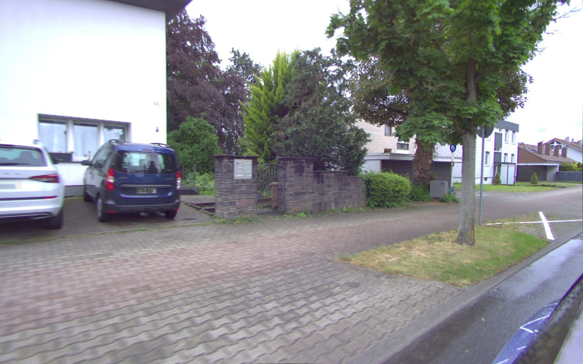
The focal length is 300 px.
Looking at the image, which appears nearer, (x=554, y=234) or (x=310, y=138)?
(x=554, y=234)

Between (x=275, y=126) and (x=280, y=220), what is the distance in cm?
668

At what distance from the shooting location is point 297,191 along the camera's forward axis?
916cm

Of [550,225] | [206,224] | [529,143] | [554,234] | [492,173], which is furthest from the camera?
[529,143]

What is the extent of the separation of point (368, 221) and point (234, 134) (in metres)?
27.9

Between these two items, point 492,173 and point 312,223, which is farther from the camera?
point 492,173

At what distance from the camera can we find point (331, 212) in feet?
32.1

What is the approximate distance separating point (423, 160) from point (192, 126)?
12.6m

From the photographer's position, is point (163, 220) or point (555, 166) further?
point (555, 166)

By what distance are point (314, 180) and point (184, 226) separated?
4.42 metres

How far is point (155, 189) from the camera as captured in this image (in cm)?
684

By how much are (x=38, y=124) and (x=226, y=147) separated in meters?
24.5

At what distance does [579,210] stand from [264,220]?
14152 millimetres

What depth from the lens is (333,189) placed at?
405 inches

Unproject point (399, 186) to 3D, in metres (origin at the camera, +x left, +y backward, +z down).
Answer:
(-4.38, -11.79, 0.28)

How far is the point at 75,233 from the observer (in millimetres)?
5627

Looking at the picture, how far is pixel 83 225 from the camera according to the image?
6.23m

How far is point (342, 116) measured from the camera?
40.3ft

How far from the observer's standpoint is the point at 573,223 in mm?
9831

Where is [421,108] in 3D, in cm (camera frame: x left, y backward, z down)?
(-251, -563, -126)

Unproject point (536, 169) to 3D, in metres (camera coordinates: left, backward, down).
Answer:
(-31.43, -38.05, -1.06)

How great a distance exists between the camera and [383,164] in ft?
65.2

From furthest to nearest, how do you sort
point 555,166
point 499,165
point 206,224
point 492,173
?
point 555,166, point 499,165, point 492,173, point 206,224
